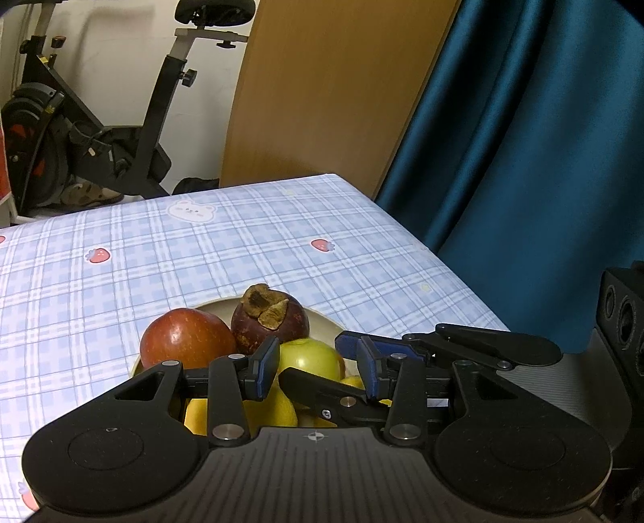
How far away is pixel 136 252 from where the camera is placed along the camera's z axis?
27.8 cm

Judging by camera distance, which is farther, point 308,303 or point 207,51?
point 207,51

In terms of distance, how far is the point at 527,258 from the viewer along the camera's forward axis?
1.199 feet

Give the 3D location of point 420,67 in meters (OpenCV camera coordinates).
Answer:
(0.182, -0.353, 0.416)

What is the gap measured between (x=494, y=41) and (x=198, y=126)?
1.03 meters

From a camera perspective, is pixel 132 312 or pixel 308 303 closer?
pixel 132 312

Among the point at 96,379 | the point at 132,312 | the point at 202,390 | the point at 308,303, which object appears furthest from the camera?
the point at 308,303

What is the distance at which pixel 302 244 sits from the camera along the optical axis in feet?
1.19

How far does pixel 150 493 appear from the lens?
0.04 m

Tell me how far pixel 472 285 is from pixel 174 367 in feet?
1.56

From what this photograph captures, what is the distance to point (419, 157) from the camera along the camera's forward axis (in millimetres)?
527

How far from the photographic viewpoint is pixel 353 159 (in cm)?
54.3

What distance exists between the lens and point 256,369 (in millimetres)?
104

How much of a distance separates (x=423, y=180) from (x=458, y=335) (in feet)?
1.52

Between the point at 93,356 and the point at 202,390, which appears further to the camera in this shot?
the point at 93,356

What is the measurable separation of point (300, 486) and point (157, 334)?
15.1cm

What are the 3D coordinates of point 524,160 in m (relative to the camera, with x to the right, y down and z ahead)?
(0.296, -0.155, 0.333)

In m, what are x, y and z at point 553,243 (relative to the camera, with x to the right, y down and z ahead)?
(0.335, -0.037, 0.326)

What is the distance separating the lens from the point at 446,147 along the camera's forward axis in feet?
1.61

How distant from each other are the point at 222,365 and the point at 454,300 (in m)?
0.35

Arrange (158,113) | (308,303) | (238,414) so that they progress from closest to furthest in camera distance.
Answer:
(238,414), (308,303), (158,113)

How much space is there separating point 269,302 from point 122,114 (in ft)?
3.92

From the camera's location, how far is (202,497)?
0.127 ft
